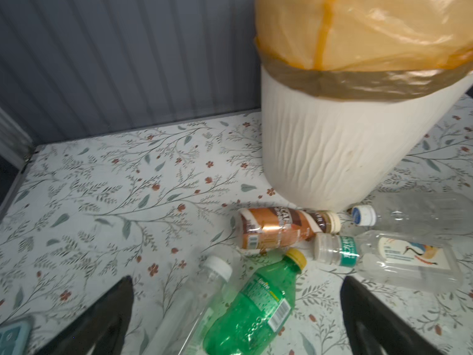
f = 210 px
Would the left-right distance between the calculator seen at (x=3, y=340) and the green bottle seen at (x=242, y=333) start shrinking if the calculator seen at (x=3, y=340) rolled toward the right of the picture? yes
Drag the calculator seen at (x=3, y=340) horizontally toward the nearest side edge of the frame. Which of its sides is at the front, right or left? left
